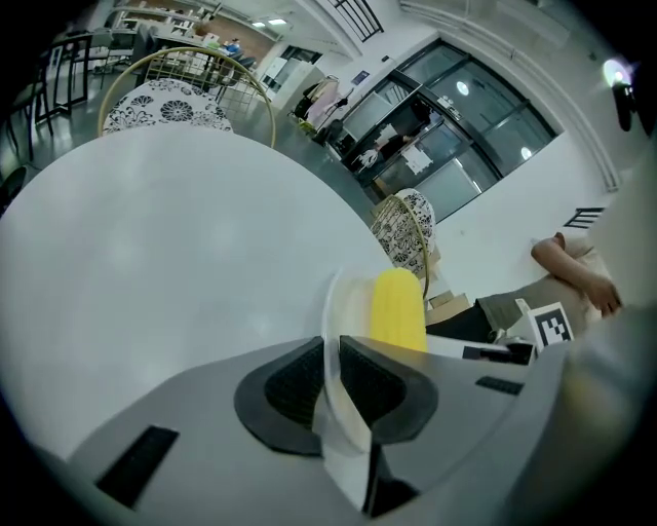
Operator: Let me know the depth of the spot at pixel [279, 297].
Robot: 0.4 feet
Operator: I'm trying to tell which is farther from the camera, the spot at pixel [327, 251] or the spot at pixel [446, 255].
Robot: the spot at pixel [446, 255]
Operator: Camera distance of the spot at pixel [233, 243]?
Robot: 0.4 feet
